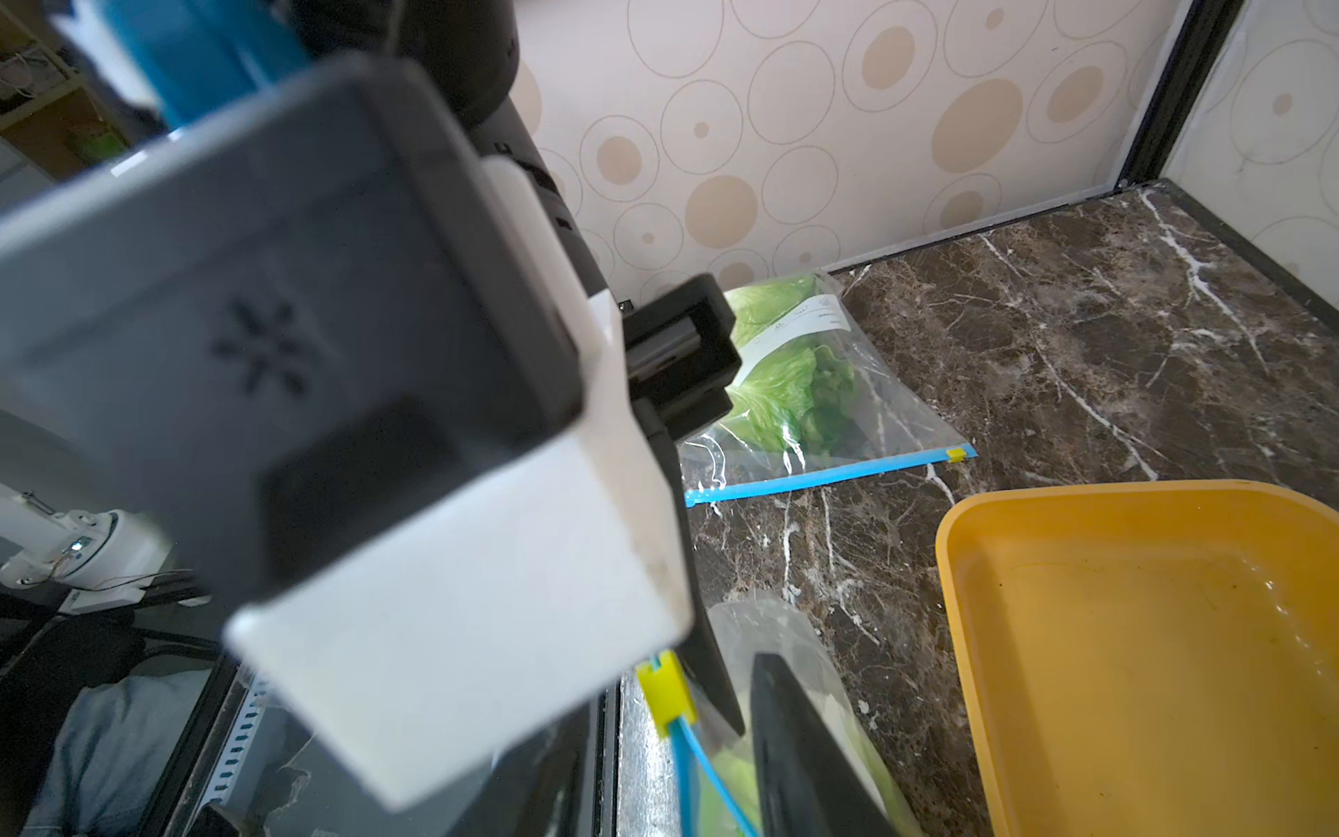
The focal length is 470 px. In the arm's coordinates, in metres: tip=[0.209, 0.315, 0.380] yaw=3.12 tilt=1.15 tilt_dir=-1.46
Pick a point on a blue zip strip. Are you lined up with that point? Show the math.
Blue zip strip: at (862, 469)
Where the gripper would land if lowered straight down: (703, 707)
Offset right in the picture ≈ 0.093 m
Offset up in the picture ≈ 0.206 m
Picture right, in the arm's axes = (cos(yaw), sin(yaw)) = (cos(3.12), sin(3.12)) = (-1.000, 0.022)
Picture up, in the arm's axes = (-sin(yaw), cos(yaw)) = (-0.022, -1.000)
Move = offset right · picture right + offset up · picture up = 0.093 · (-1.000, 0.022) + 0.206 · (-0.022, -1.000) = (-0.098, -0.204) m
Goal = tip + move = (0.209, 0.315) + (-0.098, -0.204) = (0.111, 0.111) m
Distance to move = √((-0.098)² + (-0.204)²) = 0.226 m
Lined up (within 0.02 m)? 0.226 ≥ 0.02, so no
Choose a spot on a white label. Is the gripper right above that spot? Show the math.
White label: at (816, 315)
Where the gripper would land if lowered straight down: (703, 707)
Offset right in the picture ≈ 0.081 m
Offset up in the picture ≈ 0.353 m
Picture right, in the arm's axes = (cos(yaw), sin(yaw)) = (cos(3.12), sin(3.12)) = (-1.000, 0.022)
Picture up, in the arm's axes = (-sin(yaw), cos(yaw)) = (-0.022, -1.000)
Move = offset right · picture right + offset up · picture up = 0.081 · (-1.000, 0.022) + 0.353 · (-0.022, -1.000) = (-0.089, -0.351) m
Goal = tip + move = (0.209, 0.315) + (-0.089, -0.351) = (0.120, -0.036) m
Distance to move = √((-0.089)² + (-0.351)²) = 0.362 m
Lined up (within 0.02 m)? 0.362 ≥ 0.02, so no
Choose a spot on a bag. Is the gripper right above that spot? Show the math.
Bag: at (825, 420)
Where the gripper would land if lowered straight down: (703, 707)
Offset right in the picture ≈ 0.071 m
Offset up in the picture ≈ 0.253 m
Picture right, in the arm's axes = (cos(yaw), sin(yaw)) = (cos(3.12), sin(3.12)) = (-1.000, 0.022)
Picture up, in the arm's axes = (-sin(yaw), cos(yaw)) = (-0.022, -1.000)
Move = offset right · picture right + offset up · picture up = 0.071 · (-1.000, 0.022) + 0.253 · (-0.022, -1.000) = (-0.077, -0.251) m
Goal = tip + move = (0.209, 0.315) + (-0.077, -0.251) = (0.132, 0.064) m
Distance to move = √((-0.077)² + (-0.251)²) = 0.263 m
Lined up (within 0.02 m)? 0.263 ≥ 0.02, so no
